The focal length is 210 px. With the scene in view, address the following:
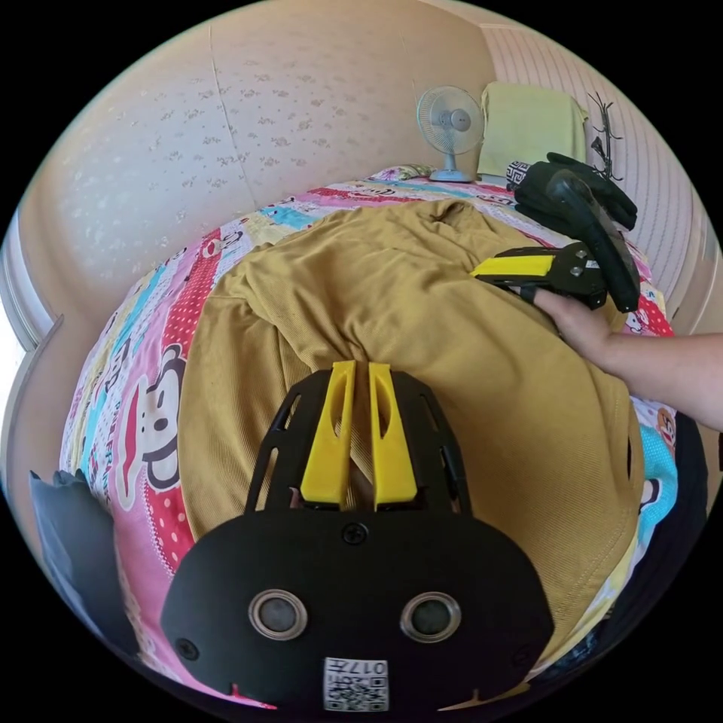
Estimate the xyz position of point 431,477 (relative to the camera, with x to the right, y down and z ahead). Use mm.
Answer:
(23, 38, 66)

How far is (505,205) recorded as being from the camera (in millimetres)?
574

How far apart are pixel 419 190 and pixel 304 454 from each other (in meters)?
1.19

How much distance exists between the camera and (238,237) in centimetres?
66.4

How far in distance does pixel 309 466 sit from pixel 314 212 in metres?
0.96

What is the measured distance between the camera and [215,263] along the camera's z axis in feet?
1.71

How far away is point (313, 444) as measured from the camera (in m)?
0.08

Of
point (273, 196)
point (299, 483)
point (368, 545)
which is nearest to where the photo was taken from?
point (368, 545)

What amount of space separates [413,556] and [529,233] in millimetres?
672

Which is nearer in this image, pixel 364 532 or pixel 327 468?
pixel 364 532

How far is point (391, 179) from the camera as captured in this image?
42.26 inches

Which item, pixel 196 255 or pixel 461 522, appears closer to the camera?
pixel 461 522

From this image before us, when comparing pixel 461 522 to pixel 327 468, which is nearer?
pixel 461 522

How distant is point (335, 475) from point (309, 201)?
1293mm

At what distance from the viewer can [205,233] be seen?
0.94 metres

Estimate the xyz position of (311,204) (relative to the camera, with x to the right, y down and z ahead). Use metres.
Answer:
(-0.257, -0.812, 0.846)

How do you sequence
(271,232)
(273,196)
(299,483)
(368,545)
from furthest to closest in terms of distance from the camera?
(273,196) → (271,232) → (299,483) → (368,545)

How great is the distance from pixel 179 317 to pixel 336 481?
44.7 cm

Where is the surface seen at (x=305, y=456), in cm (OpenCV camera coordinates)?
(-2.1, 3.2, 7.3)

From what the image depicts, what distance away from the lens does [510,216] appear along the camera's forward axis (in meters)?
0.47

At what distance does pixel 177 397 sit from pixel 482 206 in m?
0.90

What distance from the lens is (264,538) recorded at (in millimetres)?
42

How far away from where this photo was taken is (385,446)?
0.08 metres
